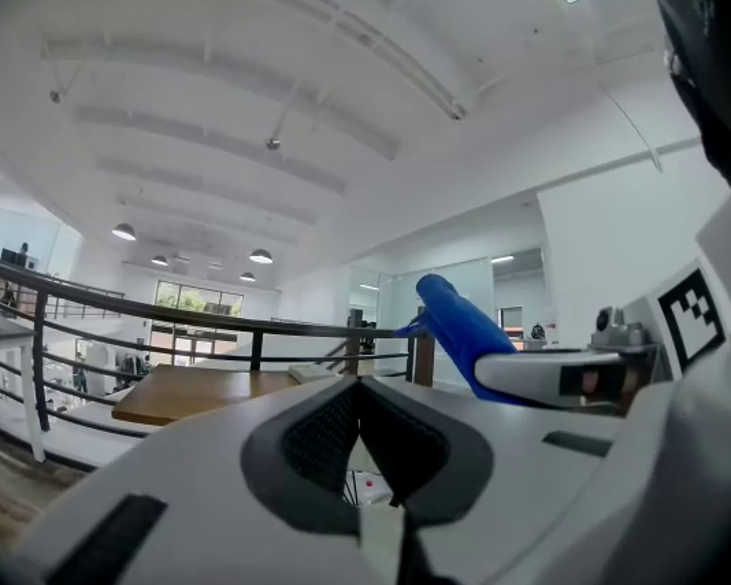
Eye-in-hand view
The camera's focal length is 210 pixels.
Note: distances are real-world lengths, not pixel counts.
distance from the spot at pixel (x=266, y=284) to the spot at pixel (x=322, y=141) is roughly 4.75 m
The spot at pixel (x=242, y=276) sits 5.49 m from the camera.
From the lens, the spot at pixel (x=333, y=258) is about 3.78 m away.
In this image, the spot at pixel (x=266, y=284) is behind the spot at pixel (x=378, y=237) by roughly 3.28 m.
In the real scene, the spot at pixel (x=242, y=276) and the spot at pixel (x=344, y=308) are separated by 3.62 m, point to point.
The distance separating the spot at pixel (x=318, y=203) and the spot at pixel (x=378, y=237) is roughly 2.05 m.
The depth of the spot at pixel (x=344, y=308) is 3.99 m.
